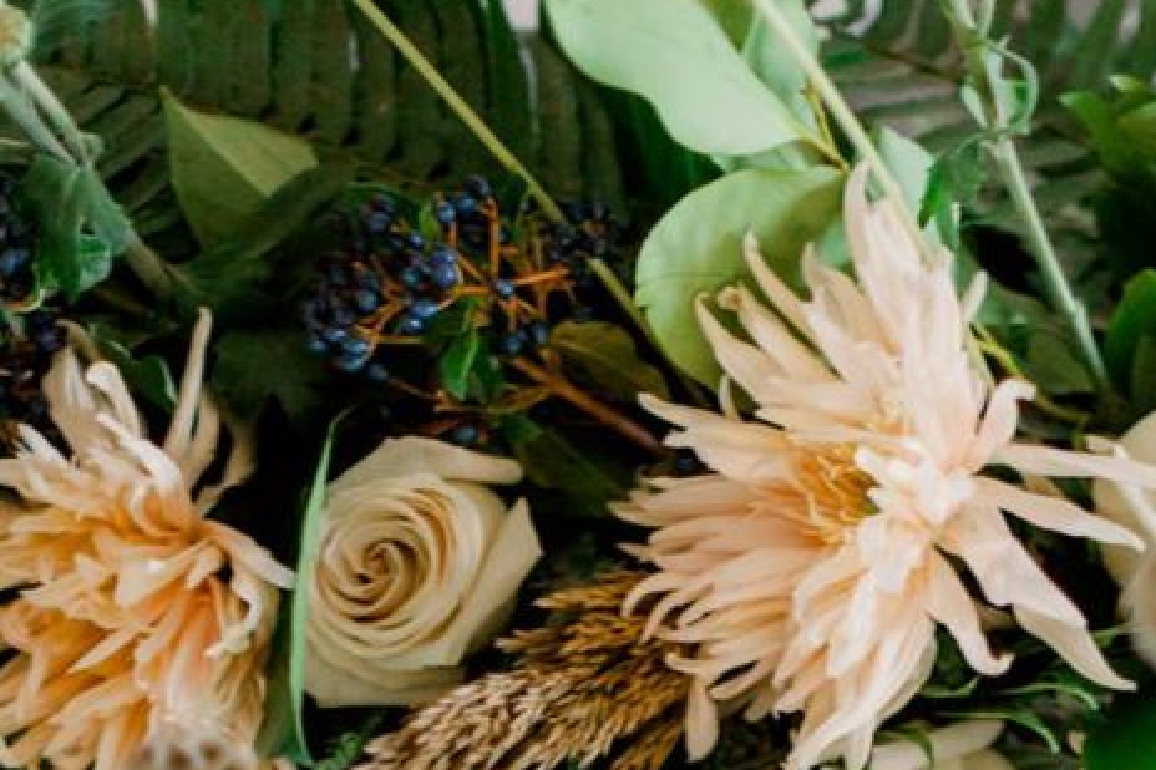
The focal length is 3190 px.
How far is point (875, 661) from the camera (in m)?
0.71
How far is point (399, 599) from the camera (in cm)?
74.7
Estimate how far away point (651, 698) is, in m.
0.75
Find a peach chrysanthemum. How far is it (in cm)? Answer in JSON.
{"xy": [855, 497], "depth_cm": 70.9}
